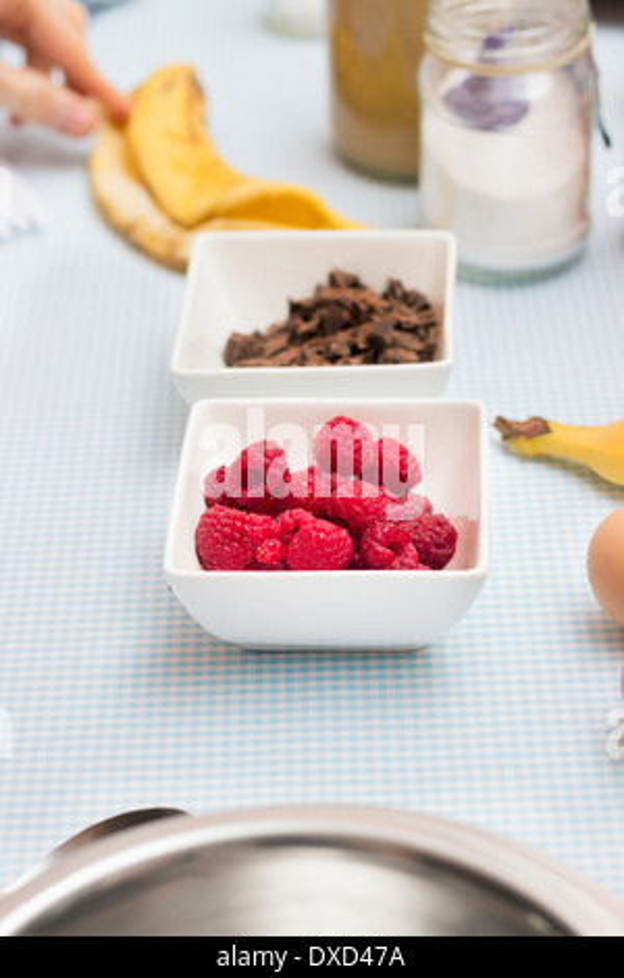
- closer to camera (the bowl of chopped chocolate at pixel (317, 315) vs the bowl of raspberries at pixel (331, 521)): The bowl of raspberries
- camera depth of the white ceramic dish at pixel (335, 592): 0.527 m
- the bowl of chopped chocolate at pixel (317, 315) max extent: 0.097 m
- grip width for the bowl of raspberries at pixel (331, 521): 0.093 m
